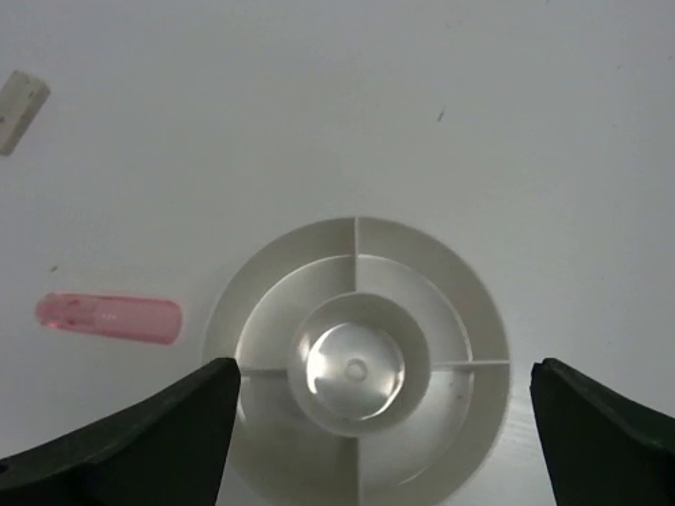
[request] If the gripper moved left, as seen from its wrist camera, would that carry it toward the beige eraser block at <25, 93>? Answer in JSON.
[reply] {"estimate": "yes"}
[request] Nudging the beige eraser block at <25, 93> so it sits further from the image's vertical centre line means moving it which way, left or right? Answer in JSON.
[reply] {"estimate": "left"}
